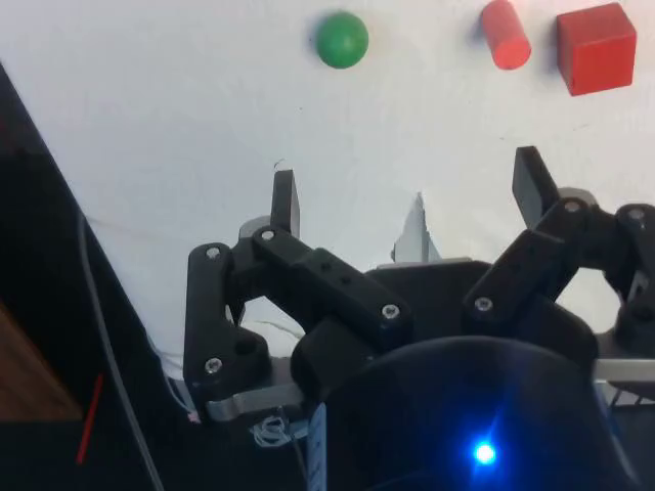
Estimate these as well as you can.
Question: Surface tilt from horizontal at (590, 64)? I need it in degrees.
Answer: 3

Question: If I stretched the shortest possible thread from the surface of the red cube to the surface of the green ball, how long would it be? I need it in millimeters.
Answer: 156

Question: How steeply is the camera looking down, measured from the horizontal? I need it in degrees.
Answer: 43

